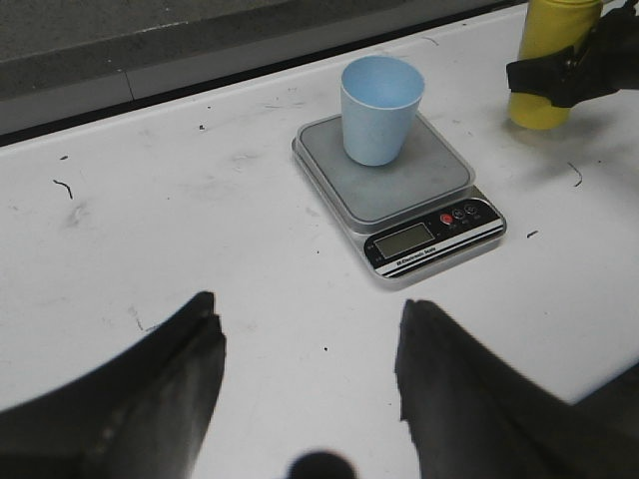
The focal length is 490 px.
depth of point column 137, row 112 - 23 inches
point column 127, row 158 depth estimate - 21 inches
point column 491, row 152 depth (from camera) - 22 inches
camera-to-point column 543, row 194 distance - 21 inches
